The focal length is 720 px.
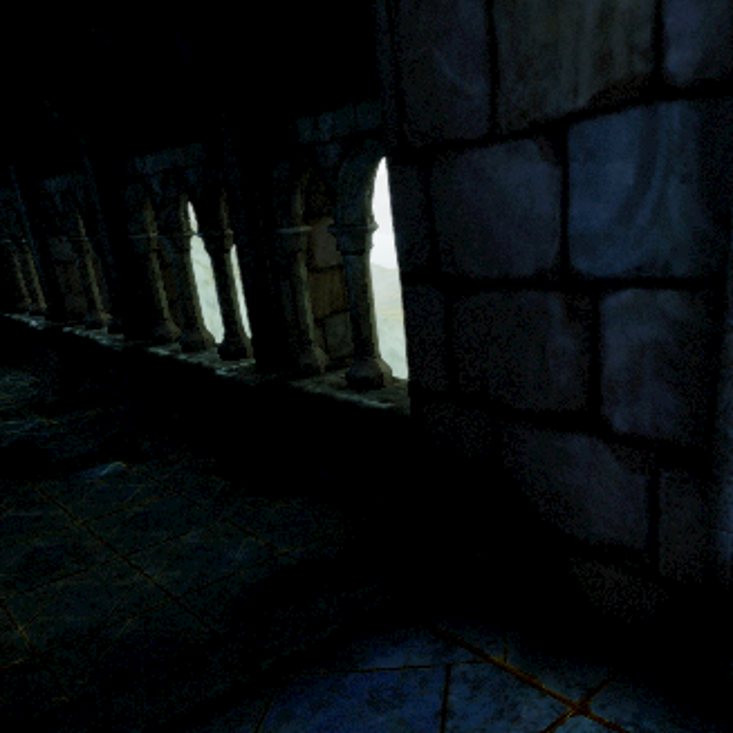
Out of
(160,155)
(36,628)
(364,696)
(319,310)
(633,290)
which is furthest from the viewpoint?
(160,155)

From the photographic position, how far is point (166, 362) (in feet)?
28.7

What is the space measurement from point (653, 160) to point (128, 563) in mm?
4854

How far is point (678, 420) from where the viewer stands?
199 centimetres

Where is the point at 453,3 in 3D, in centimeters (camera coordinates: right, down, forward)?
(28, -107, 241)

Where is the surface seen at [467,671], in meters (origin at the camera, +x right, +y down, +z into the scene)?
(0.34, 1.05, 2.29)

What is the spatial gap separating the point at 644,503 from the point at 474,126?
1.31 m

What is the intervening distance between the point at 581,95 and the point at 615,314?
1.95ft

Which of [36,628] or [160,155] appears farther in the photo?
[160,155]

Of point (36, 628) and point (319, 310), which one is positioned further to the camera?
point (319, 310)

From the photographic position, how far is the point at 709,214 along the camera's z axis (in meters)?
1.84

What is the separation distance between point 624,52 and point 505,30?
42cm

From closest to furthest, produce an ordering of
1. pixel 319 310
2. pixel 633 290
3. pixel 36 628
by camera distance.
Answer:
pixel 633 290, pixel 36 628, pixel 319 310

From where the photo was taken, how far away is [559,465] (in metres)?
2.38

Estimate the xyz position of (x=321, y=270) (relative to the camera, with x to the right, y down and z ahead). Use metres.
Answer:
(-0.37, -0.81, 6.93)

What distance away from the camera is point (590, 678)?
217 centimetres

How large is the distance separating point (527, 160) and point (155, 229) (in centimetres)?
781

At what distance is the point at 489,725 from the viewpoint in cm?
201

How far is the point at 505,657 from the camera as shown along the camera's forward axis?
2.34 meters

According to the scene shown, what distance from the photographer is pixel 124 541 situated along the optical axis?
5945mm

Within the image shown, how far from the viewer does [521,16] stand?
221cm

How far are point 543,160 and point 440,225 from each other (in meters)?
0.50

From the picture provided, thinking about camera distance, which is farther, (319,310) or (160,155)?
(160,155)
